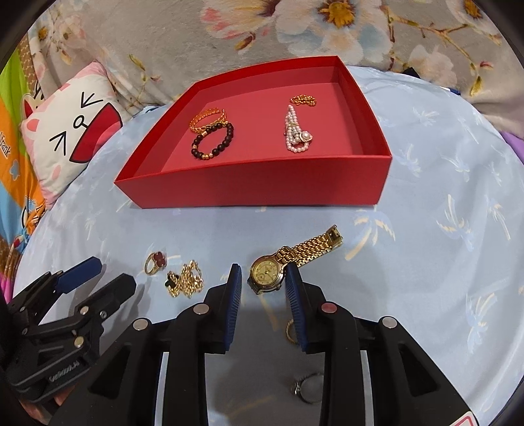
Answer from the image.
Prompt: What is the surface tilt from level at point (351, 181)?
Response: roughly 85°

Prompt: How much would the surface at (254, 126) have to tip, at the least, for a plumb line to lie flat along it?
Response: roughly 84°

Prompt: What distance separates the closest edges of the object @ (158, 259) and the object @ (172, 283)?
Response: roughly 0.8 centimeters

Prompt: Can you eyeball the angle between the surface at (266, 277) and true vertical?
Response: roughly 82°

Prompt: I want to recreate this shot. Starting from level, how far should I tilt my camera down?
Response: roughly 50°

